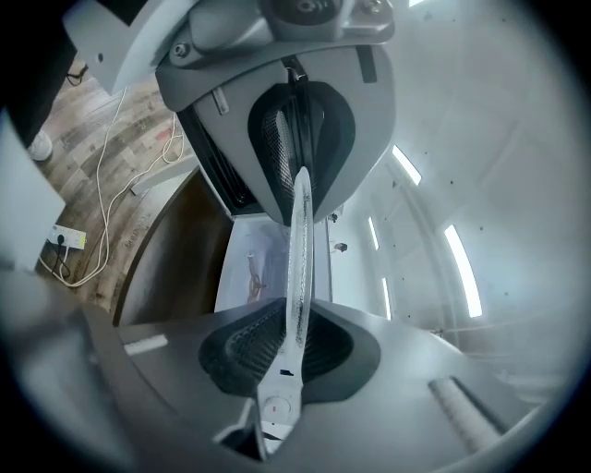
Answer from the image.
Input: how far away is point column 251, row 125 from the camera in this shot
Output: 8.3 centimeters
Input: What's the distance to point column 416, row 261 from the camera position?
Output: 275.8 centimeters
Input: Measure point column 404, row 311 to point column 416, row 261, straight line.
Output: 141.7 centimeters
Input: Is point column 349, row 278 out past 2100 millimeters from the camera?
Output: yep
